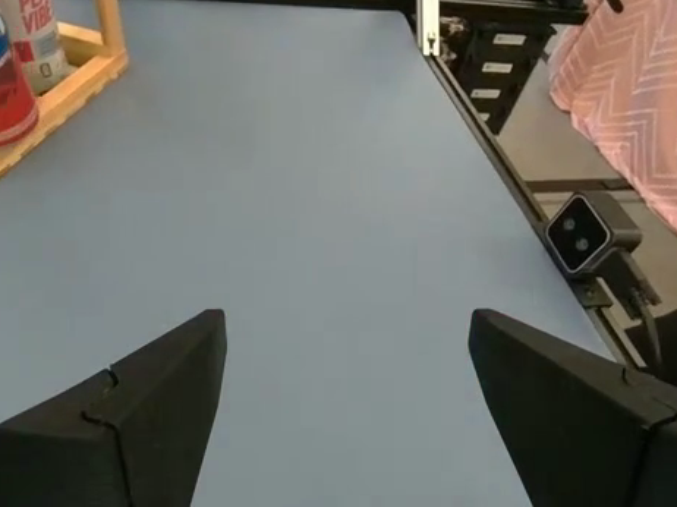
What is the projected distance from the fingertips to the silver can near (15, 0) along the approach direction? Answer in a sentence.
The remaining forward travel before the fingers are even with the silver can near (15, 0) is 27.1 cm.
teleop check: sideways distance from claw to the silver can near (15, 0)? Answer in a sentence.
The left/right displacement of the silver can near (15, 0) relative to the tool tip is 21.4 cm to the left.
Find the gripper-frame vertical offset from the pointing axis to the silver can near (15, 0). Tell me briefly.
You'd move 10.6 cm up.
